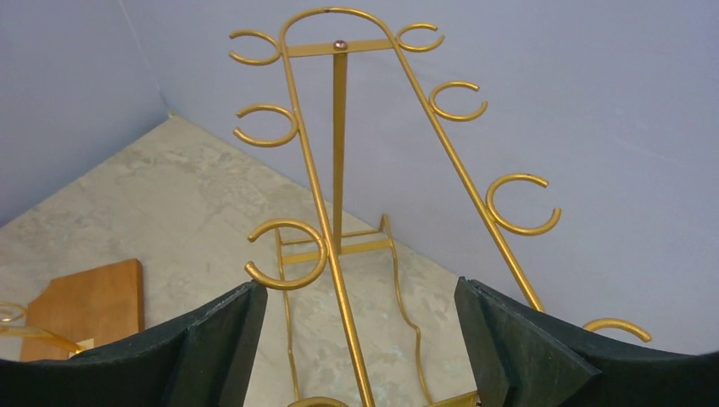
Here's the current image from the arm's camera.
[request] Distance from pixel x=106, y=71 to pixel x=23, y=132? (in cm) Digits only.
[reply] 14.3
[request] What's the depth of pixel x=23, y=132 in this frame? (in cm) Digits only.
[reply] 51.3
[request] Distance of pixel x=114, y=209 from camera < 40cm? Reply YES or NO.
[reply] NO
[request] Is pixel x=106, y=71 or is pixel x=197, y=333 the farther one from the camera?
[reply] pixel x=106, y=71
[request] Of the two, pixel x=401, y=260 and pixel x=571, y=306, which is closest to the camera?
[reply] pixel x=571, y=306
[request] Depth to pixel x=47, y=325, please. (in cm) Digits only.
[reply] 42.7
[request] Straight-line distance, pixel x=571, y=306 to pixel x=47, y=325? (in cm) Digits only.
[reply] 62.1
